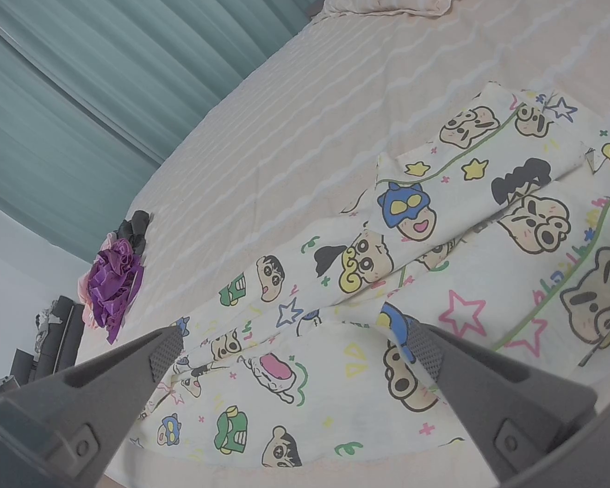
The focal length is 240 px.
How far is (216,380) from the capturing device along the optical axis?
0.695 ft

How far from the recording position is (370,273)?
0.546ft

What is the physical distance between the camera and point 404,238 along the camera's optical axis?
0.156 meters

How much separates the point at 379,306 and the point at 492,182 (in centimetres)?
10.8

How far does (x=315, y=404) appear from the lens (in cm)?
15.6

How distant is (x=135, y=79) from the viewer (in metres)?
1.027

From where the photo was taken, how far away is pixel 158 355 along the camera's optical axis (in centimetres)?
7.5

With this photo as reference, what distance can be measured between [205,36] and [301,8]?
23.35 inches

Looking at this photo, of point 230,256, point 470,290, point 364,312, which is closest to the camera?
point 470,290

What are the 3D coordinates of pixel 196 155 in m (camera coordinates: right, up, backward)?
(-0.397, 0.315, -0.777)

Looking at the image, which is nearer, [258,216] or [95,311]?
[258,216]

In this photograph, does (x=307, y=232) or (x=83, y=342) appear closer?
(x=307, y=232)

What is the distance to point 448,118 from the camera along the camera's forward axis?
7.81 inches

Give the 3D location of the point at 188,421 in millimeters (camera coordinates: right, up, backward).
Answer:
(-124, -202, -218)

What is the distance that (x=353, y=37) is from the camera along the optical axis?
428 millimetres

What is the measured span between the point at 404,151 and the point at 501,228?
131 millimetres

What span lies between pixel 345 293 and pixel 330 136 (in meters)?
0.224

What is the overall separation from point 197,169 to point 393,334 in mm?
694

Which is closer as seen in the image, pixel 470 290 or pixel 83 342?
pixel 470 290

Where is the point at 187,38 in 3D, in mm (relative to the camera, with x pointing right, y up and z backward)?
(-661, 1152, -955)

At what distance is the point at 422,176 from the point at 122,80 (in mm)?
1719

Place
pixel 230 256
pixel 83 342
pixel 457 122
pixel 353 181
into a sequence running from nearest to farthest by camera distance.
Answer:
pixel 457 122
pixel 353 181
pixel 230 256
pixel 83 342

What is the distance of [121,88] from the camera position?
102.9 centimetres
